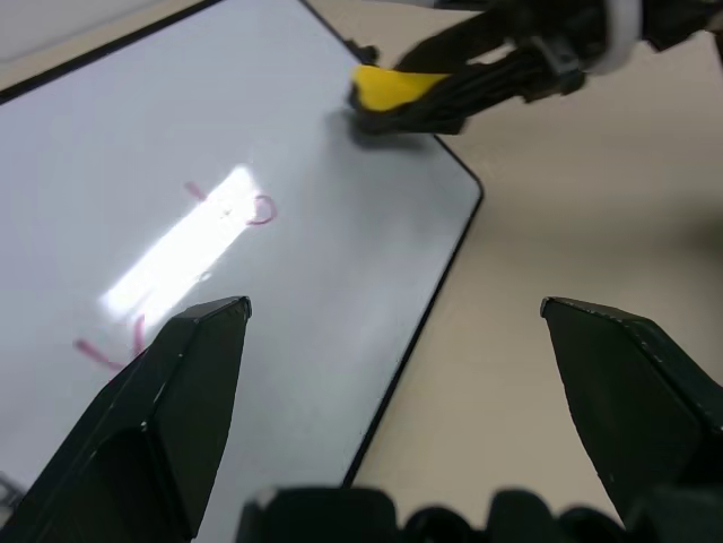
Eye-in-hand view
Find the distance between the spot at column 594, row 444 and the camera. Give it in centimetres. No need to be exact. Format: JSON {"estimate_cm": 8}
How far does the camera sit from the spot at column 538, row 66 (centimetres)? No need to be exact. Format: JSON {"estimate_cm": 21}
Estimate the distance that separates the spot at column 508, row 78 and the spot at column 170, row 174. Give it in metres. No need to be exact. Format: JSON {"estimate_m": 0.17}
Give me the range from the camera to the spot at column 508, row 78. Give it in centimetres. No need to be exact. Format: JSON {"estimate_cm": 21}
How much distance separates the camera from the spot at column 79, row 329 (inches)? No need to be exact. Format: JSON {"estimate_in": 6}
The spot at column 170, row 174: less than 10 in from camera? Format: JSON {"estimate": true}
